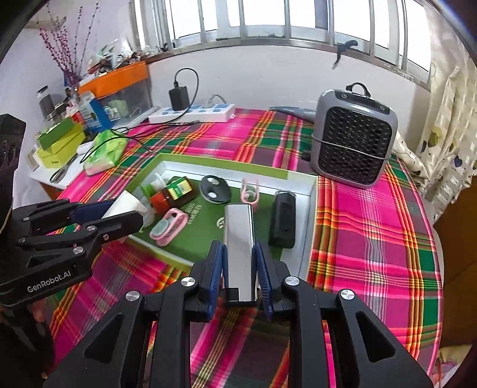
If the heater's image x-coordinate (increasing rightward) were mistakenly reported using the pink clip's, would the value be too large or too small?
A: too large B: too small
B
If I poke the heater on its right side, will it slide toward the centre of the photo?
A: yes B: no
A
